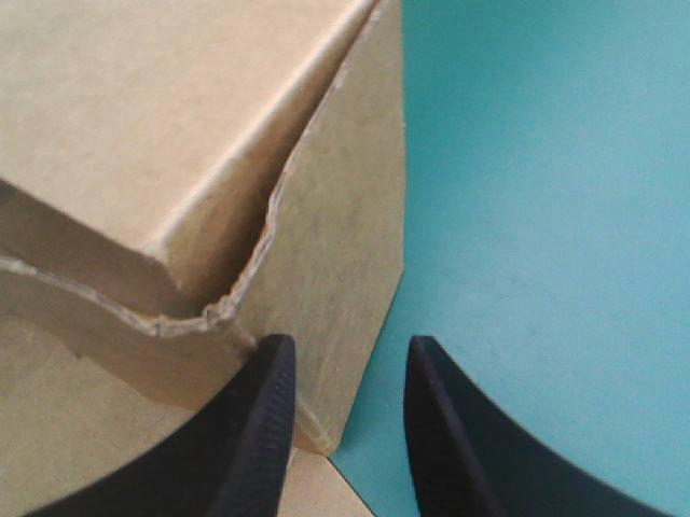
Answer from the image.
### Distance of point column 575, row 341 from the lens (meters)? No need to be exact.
approximately 0.26m

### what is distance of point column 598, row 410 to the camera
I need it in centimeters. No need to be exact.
approximately 25cm

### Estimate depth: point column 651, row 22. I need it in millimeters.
approximately 309mm

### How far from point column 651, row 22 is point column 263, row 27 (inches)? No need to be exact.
approximately 11in

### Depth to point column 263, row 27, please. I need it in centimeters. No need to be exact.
approximately 11cm

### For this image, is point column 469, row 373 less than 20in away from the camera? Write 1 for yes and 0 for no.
1

